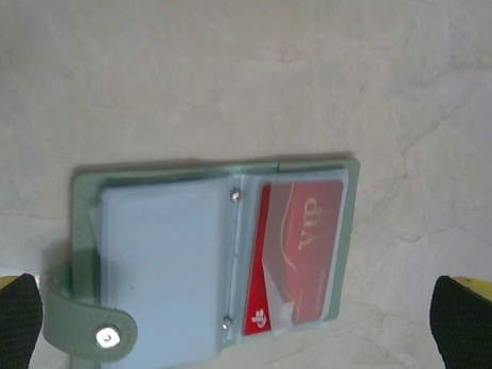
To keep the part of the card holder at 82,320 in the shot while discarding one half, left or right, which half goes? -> Right.
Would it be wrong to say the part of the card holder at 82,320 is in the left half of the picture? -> No.
